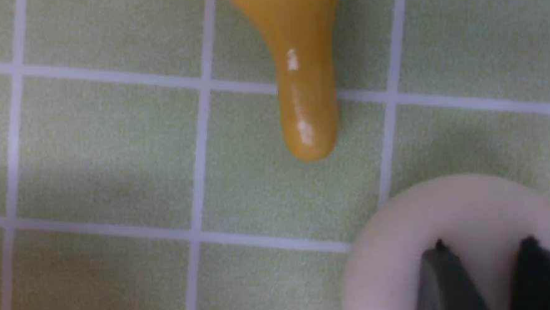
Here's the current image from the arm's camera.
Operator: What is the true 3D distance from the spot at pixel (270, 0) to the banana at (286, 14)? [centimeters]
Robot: 0.5
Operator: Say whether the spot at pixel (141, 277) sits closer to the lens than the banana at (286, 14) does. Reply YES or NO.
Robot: NO.
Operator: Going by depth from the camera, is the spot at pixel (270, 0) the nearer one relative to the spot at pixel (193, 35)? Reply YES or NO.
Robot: YES.
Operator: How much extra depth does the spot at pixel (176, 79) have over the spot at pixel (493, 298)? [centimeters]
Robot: 3.7
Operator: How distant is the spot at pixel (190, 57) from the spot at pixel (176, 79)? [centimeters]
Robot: 0.7
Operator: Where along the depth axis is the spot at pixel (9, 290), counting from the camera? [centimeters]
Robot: 15.2
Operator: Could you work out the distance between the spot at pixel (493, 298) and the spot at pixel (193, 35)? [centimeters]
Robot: 9.5
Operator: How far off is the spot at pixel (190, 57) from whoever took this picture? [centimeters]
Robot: 14.9
